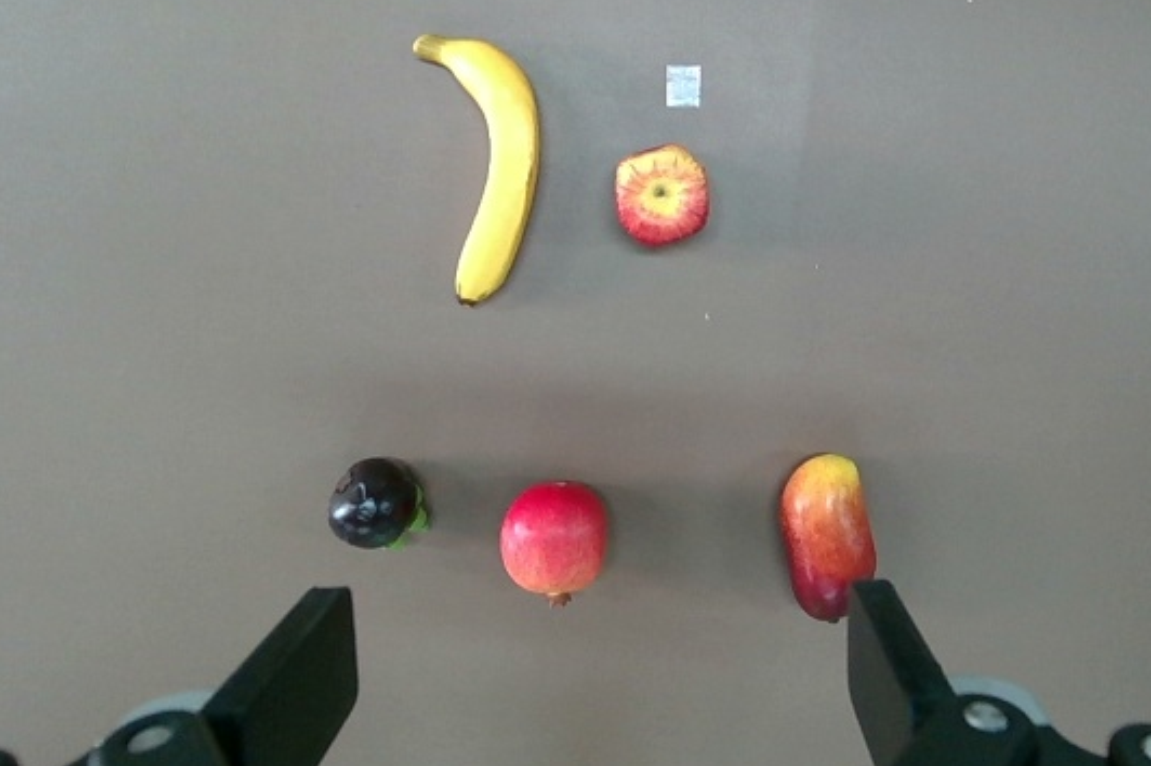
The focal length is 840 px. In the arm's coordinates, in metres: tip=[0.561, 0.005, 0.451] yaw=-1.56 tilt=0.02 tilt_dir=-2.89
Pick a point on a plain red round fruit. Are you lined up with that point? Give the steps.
Plain red round fruit: at (554, 526)
Where the gripper would land: (643, 301)
Offset right in the image ≈ -0.064 m
Offset up in the image ≈ -0.145 m
Image right, in the arm's axes = (cos(yaw), sin(yaw)) = (cos(-1.56), sin(-1.56)) = (0.011, -1.000)
Image up, in the arm's axes = (-sin(yaw), cos(yaw)) = (1.000, 0.011)
Move = offset right · image right + offset up · image up = -0.064 · (0.011, -1.000) + (-0.145) · (1.000, 0.011) = (-0.146, 0.062) m
New position = tip + move = (0.561, 0.005) + (-0.146, 0.062) = (0.415, 0.067) m
Length of the move = √((-0.146)² + 0.062²) = 0.159 m
Lined up (within 0.02 m)? 0.159 ≥ 0.02, so no
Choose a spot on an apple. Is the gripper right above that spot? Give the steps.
Apple: at (660, 180)
Where the gripper would land: (643, 301)
Offset right in the image ≈ 0.015 m
Offset up in the image ≈ 0.089 m
Image right, in the arm's axes = (cos(yaw), sin(yaw)) = (cos(-1.56), sin(-1.56)) = (0.011, -1.000)
Image up, in the arm's axes = (-sin(yaw), cos(yaw)) = (1.000, 0.011)
Move = offset right · image right + offset up · image up = 0.015 · (0.011, -1.000) + 0.089 · (1.000, 0.011) = (0.089, -0.014) m
New position = tip + move = (0.561, 0.005) + (0.089, -0.014) = (0.650, -0.009) m
Length of the move = √(0.089² + (-0.014)²) = 0.090 m
Lined up (within 0.02 m)? 0.090 ≥ 0.02, so no
